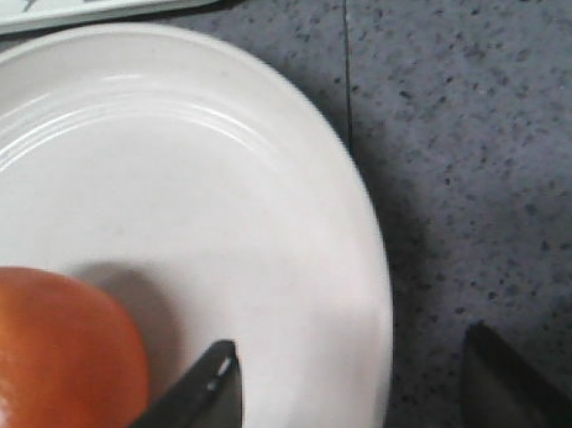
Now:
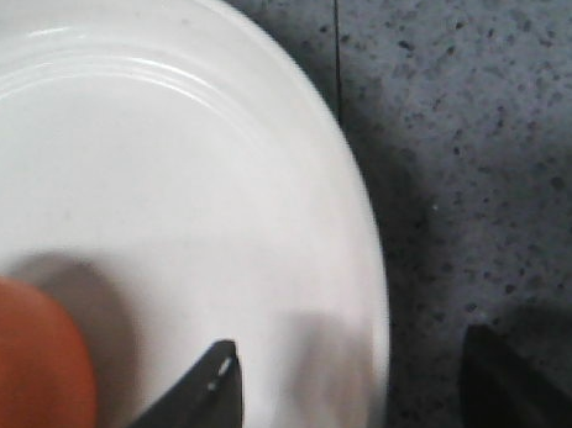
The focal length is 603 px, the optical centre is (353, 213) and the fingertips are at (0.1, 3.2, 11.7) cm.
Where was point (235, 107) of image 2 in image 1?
[264, 143]
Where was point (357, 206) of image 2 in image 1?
[366, 222]
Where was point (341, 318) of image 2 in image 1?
[353, 316]
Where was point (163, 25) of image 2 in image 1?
[204, 75]
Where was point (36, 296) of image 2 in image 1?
[96, 294]
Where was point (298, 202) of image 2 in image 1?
[317, 220]
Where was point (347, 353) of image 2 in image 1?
[358, 345]
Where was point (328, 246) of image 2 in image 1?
[342, 256]
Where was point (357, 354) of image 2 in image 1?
[366, 346]
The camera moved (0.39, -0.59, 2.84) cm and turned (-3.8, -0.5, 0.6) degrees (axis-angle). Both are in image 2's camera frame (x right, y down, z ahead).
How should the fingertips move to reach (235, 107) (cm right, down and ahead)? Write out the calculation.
Match in image 1: (264, 143)
Lens distortion: small
With the camera's turn undone = (264, 143) rotated by (3.8, 0.5, -0.6) degrees = (268, 103)
Parallax in x = 268 - 235 = 33 px
Pixels from centre = 268 - 353 = -85 px
Depth = (focal length × move right - pixels from centre × move ahead) / parallax = (603 × 0.39 - (-85) × 2.84) / 33 = (235.17 - (-241.4)) / 33 = 476.57 / 33 = 14.4 cm
Right of the camera = (x - centre x) × depth / focal length = (235 - 353) × 14.4 / 603 = -2.8 cm
Down from the camera = (y - centre y) × depth / focal length = (107 - 213) × 14.4 / 603 = -2.5 cm
Offset = (right, down, depth) - fingertips = (-2.8, -2.5, 14.4) - (0.1, 3.2, 11.7) = (-2.9, -5.7, 2.7) cm
Between the fingers? no
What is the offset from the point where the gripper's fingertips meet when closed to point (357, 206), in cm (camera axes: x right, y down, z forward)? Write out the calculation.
Match in image 1: (366, 222)
Lens distortion: small
With the camera's turn undone = (366, 222) rotated by (3.8, 0.5, -0.6) degrees = (371, 182)
Parallax in y = 182 - 206 = -24 px
Pixels from centre = 182 - 213 = -31 px
Depth = (focal length × move down - pixels from centre × move ahead) / parallax = (603 × (-0.59) - (-31) × 2.84) / (-24) = (-355.77 - (-88.04)) / (-24) = -267.73 / (-24) = 11.2 cm
Right of the camera = (x - centre x) × depth / focal length = (357 - 353) × 11.2 / 603 = 0.1 cm
Down from the camera = (y - centre y) × depth / focal length = (206 - 213) × 11.2 / 603 = -0.1 cm
Offset = (right, down, depth) - fingertips = (0.1, -0.1, 11.2) - (0.1, 3.2, 11.7) = (0.0, -3.3, -0.5) cm
Between the fingers? no
